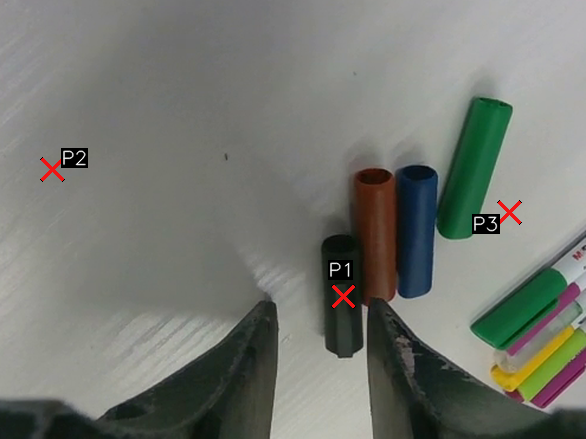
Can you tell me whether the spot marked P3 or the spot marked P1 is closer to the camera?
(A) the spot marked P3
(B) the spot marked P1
B
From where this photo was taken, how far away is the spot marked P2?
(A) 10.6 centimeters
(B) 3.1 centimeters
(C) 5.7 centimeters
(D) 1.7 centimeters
A
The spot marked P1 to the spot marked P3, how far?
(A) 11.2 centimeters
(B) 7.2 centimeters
B
